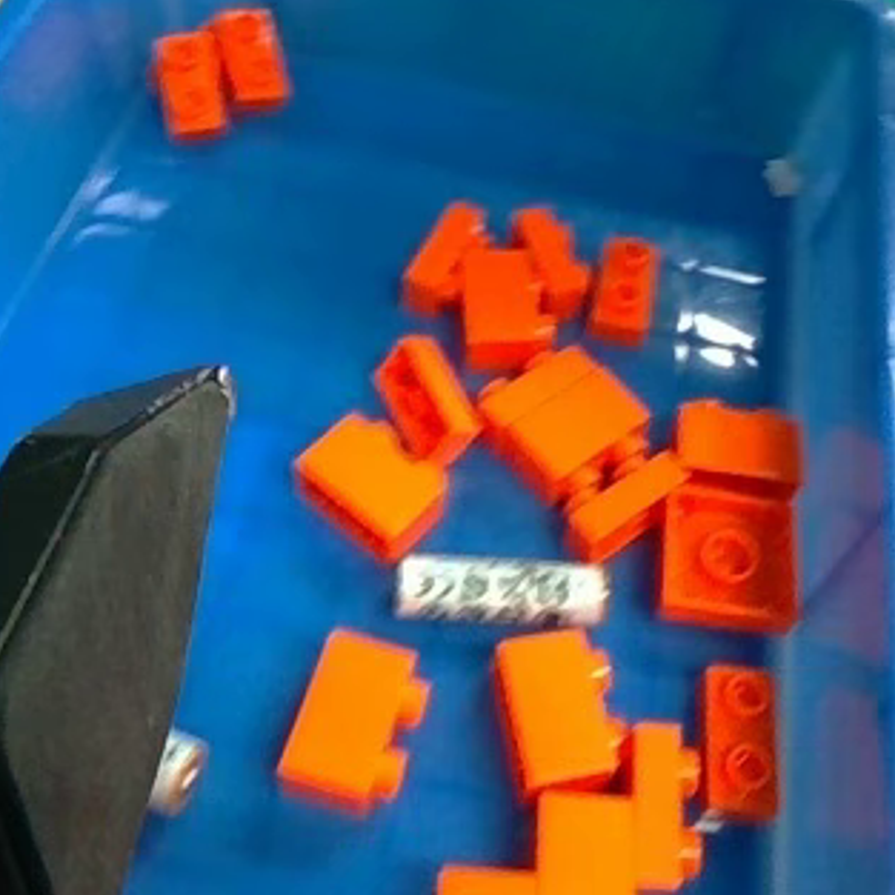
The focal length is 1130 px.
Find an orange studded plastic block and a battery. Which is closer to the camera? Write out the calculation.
Orange studded plastic block: pixel (344, 762), depth: about 21.2 cm
Battery: pixel (438, 587), depth: about 23.8 cm
Compare the depths: 21.2 < 23.8
Closer: orange studded plastic block
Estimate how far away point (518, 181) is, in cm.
32.6
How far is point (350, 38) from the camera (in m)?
0.34
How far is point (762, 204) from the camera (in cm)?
33.0
